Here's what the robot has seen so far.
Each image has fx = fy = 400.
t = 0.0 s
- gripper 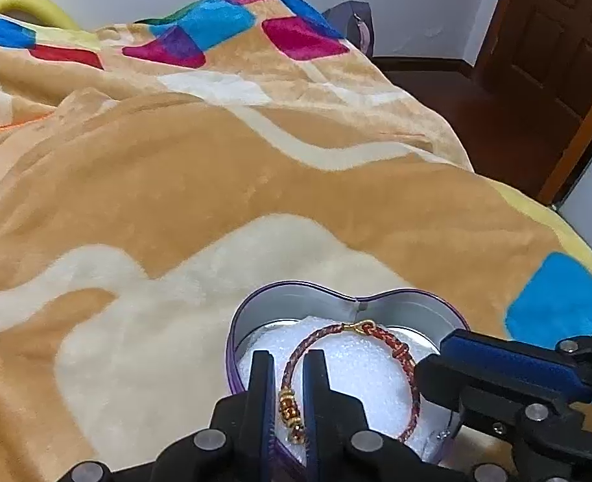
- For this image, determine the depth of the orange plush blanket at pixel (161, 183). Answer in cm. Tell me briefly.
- 20.8 centimeters.
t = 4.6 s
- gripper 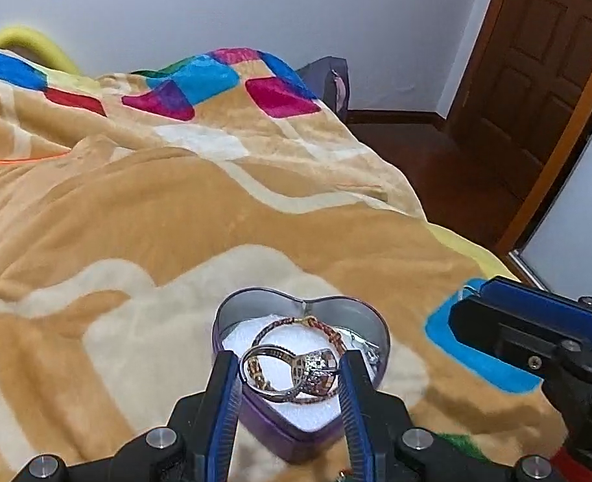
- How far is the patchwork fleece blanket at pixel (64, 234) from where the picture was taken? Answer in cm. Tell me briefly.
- 25.1 centimeters, roughly.
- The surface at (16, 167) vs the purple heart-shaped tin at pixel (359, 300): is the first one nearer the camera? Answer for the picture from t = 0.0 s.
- No.
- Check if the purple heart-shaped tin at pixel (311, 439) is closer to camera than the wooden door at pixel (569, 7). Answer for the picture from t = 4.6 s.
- Yes.
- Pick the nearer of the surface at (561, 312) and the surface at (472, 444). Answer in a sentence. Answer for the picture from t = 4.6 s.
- The surface at (561, 312) sits closer.
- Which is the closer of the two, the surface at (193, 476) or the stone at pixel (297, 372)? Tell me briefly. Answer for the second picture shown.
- The surface at (193, 476).
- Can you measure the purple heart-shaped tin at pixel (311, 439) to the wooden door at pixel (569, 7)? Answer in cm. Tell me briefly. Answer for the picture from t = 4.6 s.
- Around 199.7 centimeters.
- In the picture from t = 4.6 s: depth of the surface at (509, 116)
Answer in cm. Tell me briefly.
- 171.6 centimeters.
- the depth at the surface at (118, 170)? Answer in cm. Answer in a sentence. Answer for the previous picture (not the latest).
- Its depth is about 20.5 centimeters.
